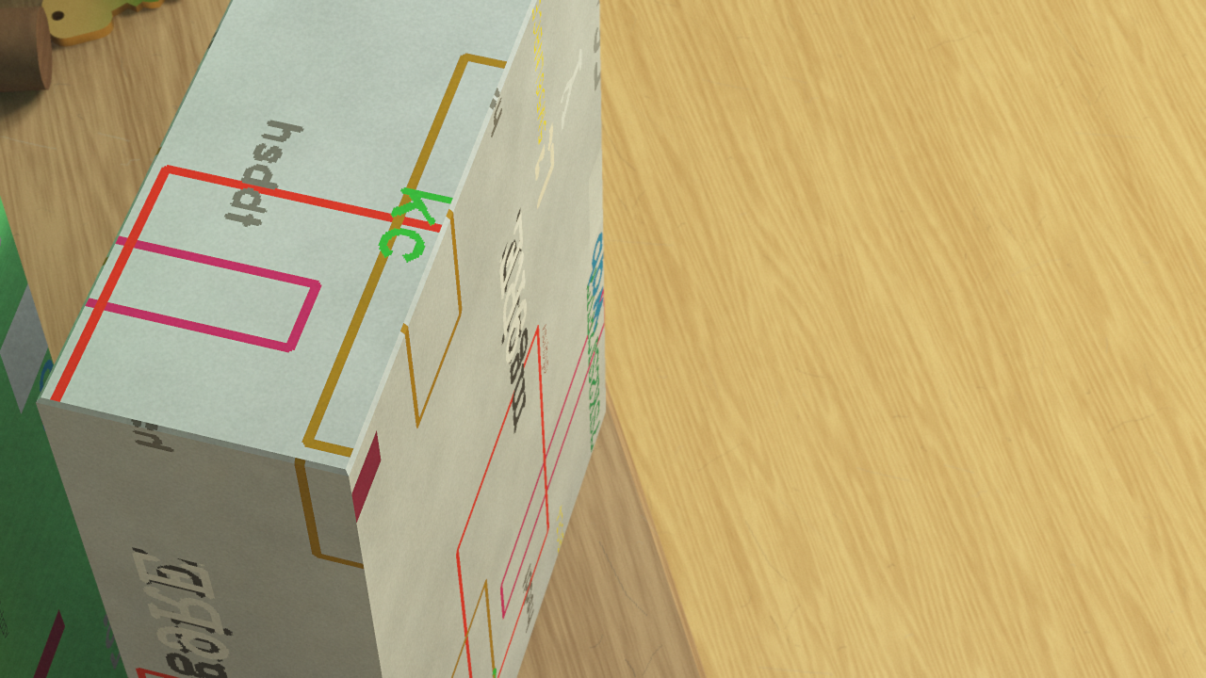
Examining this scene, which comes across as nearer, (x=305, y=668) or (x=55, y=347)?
(x=305, y=668)

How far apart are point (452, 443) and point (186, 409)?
0.083 m

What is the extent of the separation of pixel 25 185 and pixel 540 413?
0.219 meters

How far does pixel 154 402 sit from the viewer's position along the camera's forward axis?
0.466 m

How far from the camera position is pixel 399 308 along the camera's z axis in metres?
0.477

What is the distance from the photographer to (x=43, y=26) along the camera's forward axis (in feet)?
2.561

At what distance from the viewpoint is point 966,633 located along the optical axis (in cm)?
136.4

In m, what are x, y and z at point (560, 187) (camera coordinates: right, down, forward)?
(-0.010, -0.034, 0.586)

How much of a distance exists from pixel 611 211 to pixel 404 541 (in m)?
1.021

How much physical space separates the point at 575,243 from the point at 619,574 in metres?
0.111

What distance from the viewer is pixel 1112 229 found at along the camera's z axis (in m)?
1.514

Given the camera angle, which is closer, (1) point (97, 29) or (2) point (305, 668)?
(2) point (305, 668)

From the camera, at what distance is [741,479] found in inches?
55.86

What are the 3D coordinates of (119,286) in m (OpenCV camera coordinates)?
(-0.088, -0.010, 0.481)

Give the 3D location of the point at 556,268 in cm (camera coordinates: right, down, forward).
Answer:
(-1.1, -1.6, 60.3)

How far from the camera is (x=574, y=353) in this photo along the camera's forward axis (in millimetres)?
650

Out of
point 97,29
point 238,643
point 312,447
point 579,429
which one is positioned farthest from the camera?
point 97,29

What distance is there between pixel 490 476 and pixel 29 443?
0.100 m

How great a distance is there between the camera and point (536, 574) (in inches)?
26.26

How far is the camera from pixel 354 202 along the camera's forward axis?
1.611 ft

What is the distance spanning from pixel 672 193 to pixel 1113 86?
0.277m

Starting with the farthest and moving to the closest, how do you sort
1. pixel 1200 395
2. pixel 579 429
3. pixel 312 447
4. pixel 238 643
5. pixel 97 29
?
pixel 1200 395
pixel 97 29
pixel 579 429
pixel 238 643
pixel 312 447
